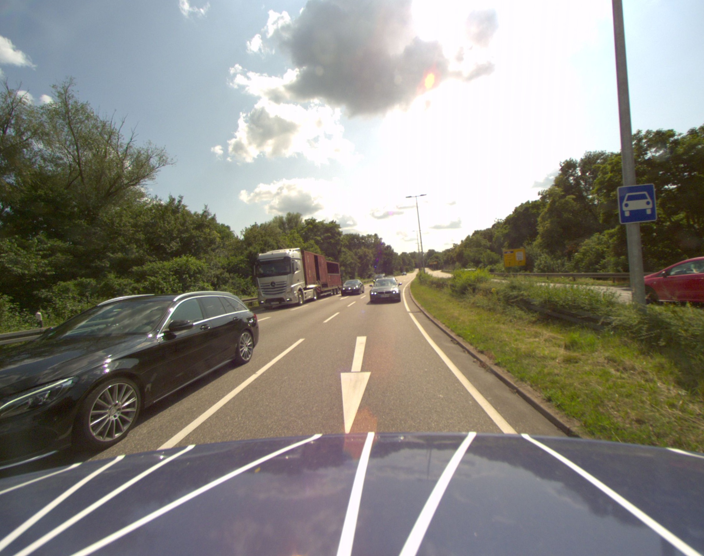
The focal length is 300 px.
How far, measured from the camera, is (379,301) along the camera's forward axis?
64.1ft

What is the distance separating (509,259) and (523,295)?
33.3 metres

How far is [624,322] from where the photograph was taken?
471 centimetres

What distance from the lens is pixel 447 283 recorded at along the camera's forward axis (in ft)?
61.2

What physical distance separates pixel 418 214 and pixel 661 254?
20812mm

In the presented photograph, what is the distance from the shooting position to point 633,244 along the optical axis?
63.7 feet

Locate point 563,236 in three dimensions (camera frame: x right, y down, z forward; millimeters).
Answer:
(29305, -5724, 39535)

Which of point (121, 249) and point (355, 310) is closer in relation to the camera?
point (355, 310)

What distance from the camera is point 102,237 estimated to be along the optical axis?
23.3 m

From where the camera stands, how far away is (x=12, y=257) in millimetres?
18366

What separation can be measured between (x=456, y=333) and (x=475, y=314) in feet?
8.02

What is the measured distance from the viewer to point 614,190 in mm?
18759

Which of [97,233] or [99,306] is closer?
[99,306]

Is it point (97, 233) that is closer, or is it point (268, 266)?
point (268, 266)

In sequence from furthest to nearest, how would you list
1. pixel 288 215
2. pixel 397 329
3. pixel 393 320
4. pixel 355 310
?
pixel 288 215
pixel 355 310
pixel 393 320
pixel 397 329

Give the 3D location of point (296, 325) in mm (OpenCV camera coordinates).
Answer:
(-2044, 1822, 11493)

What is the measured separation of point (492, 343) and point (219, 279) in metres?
23.7

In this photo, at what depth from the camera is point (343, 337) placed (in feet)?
28.6

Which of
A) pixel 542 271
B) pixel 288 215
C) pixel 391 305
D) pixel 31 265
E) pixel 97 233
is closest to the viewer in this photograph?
pixel 391 305

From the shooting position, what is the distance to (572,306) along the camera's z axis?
19.0ft

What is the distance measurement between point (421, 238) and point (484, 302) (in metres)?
24.9

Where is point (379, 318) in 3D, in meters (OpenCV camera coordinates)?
(1.15, 1.65, 11.95)

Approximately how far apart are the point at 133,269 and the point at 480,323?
2219 cm
